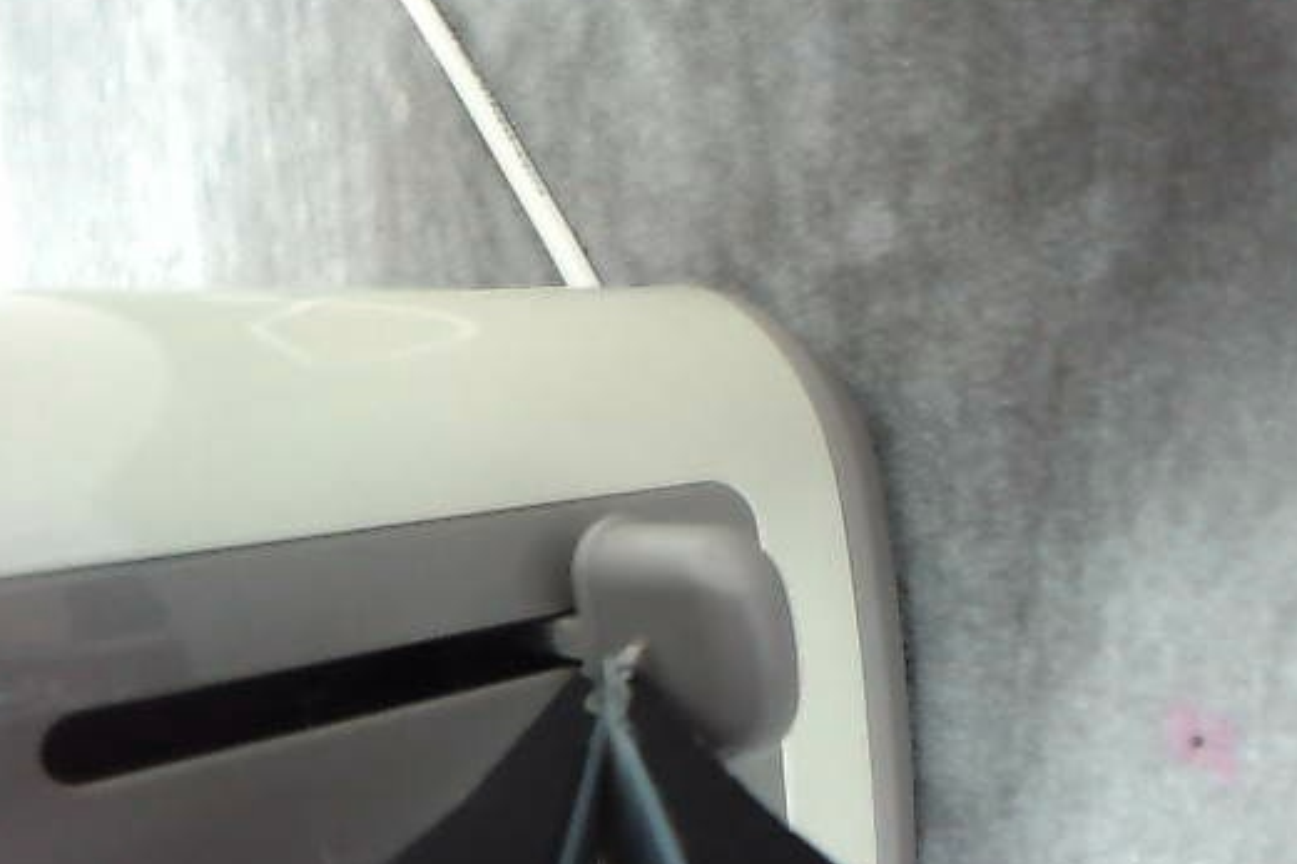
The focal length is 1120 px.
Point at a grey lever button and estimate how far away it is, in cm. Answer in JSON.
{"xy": [678, 618], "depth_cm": 14.0}
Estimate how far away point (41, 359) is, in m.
0.127
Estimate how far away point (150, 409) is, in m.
0.129
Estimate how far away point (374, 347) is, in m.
0.151
